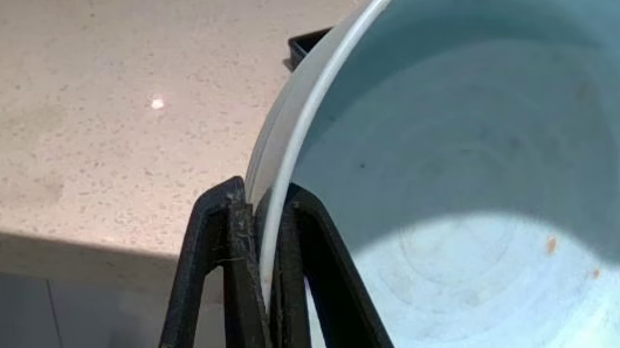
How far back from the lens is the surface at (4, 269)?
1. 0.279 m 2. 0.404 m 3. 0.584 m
2.
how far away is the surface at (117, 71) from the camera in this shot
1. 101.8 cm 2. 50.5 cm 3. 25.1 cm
2.
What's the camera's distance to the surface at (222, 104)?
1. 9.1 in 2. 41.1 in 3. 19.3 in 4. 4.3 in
3.
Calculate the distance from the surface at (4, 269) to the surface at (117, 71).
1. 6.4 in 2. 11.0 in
1.
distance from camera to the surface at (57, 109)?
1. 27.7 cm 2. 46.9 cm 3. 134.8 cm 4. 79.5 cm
2.
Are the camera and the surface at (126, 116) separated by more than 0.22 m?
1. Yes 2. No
1.
